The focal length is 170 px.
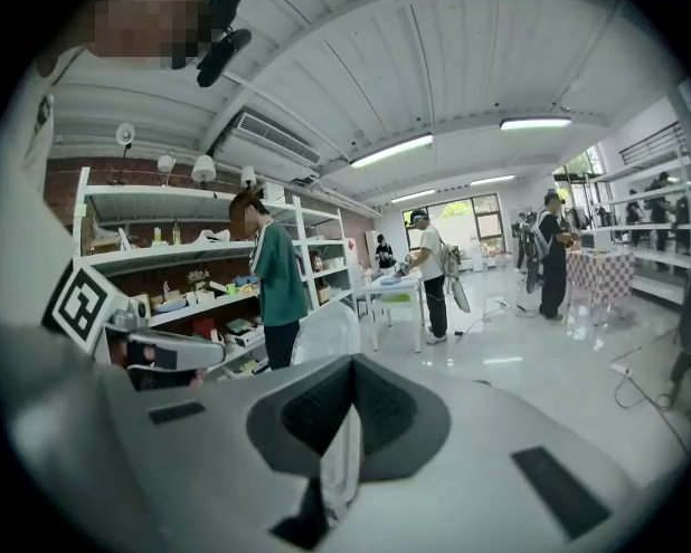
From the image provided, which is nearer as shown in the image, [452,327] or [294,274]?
[294,274]

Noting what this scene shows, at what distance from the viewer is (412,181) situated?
371.8cm

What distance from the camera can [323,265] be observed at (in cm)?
245.5

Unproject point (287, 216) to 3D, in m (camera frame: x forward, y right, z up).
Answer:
(2.134, -0.778, 0.807)

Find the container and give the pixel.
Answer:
(323,332)

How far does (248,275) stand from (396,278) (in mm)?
1763

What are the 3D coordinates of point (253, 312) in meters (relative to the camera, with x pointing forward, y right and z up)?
(1.881, -1.108, -0.432)

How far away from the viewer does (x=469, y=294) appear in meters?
2.969

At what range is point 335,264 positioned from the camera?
2540 millimetres

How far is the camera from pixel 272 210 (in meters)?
1.763

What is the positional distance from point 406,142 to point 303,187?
185.1 centimetres

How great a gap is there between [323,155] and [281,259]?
2.403 m

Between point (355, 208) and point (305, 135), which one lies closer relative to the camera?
point (305, 135)

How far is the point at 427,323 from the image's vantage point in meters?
2.299

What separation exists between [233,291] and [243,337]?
14.97 inches

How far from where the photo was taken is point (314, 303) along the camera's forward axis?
78.57 inches

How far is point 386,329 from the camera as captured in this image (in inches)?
95.98

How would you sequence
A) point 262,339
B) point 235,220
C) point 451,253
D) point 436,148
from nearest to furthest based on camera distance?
point 235,220 → point 262,339 → point 451,253 → point 436,148
